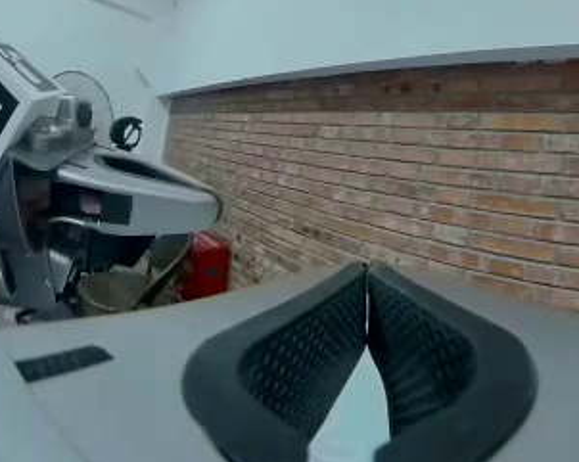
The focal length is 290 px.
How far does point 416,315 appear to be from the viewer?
0.086 metres

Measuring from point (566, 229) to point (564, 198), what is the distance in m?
0.082

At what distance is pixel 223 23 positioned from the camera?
154.1cm

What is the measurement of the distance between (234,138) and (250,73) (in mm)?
456

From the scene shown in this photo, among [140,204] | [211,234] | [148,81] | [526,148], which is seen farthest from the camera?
[148,81]

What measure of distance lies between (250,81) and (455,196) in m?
1.128

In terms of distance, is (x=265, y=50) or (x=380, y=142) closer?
(x=380, y=142)

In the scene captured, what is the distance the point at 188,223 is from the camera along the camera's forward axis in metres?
0.191

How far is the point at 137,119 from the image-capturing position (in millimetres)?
1528

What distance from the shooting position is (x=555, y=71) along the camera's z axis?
1.554 feet

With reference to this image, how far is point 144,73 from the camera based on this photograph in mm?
2458

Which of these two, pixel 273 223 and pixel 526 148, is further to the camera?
pixel 273 223

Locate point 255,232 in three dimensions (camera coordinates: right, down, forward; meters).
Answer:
(-0.171, 0.012, 1.560)

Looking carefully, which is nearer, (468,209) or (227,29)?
(468,209)

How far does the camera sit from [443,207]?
803mm

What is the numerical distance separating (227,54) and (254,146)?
57.6cm

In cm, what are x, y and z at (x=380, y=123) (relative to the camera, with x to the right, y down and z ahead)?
(31.5, -37.0, 93.6)

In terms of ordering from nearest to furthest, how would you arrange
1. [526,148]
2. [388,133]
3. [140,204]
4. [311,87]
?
[140,204] → [526,148] → [388,133] → [311,87]

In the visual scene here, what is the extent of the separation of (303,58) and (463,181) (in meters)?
0.772

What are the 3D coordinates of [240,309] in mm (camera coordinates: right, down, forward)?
(-14, 23, 91)

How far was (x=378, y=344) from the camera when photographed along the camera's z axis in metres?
0.110

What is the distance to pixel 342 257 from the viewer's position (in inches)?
44.68

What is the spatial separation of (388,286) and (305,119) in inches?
48.48
